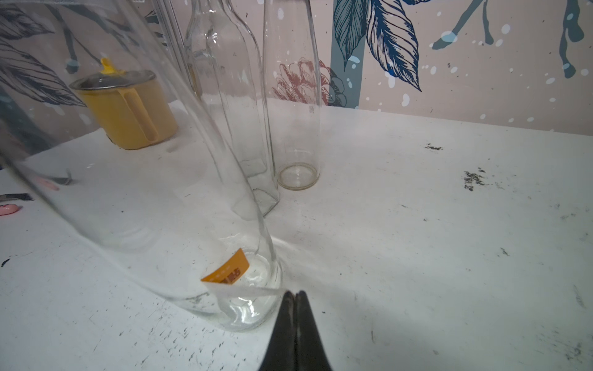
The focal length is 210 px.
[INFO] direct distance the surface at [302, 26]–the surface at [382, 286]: 10.0 inches
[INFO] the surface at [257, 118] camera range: 8.6 inches
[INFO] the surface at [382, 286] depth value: 8.1 inches
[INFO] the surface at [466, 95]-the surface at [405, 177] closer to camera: the surface at [405, 177]
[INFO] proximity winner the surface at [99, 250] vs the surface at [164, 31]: the surface at [99, 250]
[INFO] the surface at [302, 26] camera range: 8.3 inches
